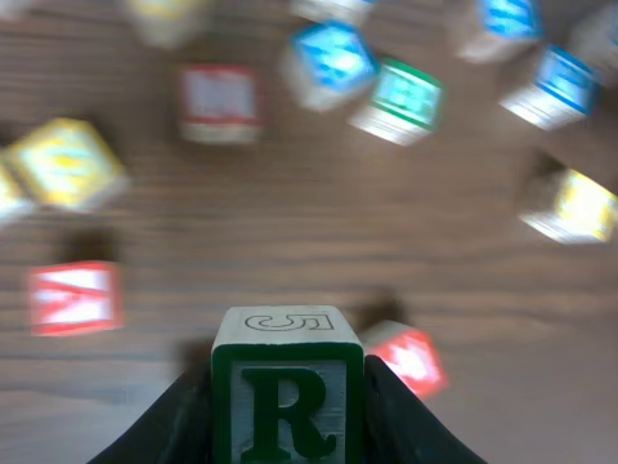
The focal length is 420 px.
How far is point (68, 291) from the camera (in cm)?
18.1
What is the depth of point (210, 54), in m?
0.233
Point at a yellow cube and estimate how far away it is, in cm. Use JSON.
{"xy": [67, 165], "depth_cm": 18.5}
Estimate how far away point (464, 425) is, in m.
0.250
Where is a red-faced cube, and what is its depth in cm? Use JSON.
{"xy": [74, 289], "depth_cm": 18.2}
